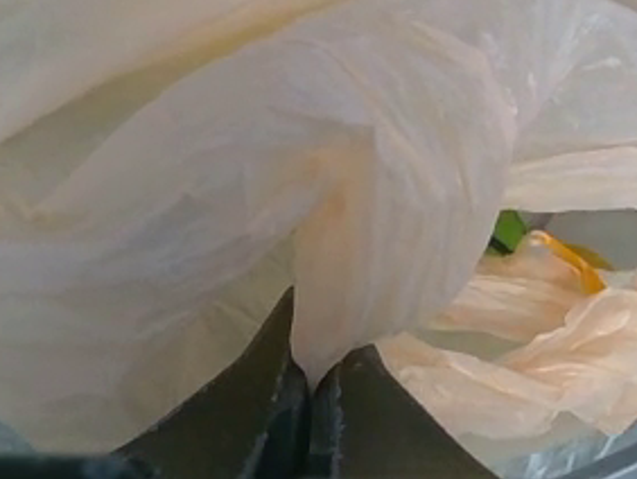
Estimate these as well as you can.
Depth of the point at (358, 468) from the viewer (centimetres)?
About 8.0 cm.
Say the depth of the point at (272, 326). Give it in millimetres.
125 mm or so.
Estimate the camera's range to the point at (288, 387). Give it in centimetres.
10.1 cm from the camera.
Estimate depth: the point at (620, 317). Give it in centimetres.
Its depth is about 17.5 cm.
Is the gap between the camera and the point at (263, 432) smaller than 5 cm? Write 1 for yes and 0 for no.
0
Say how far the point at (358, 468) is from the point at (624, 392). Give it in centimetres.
The distance is about 10.8 cm.
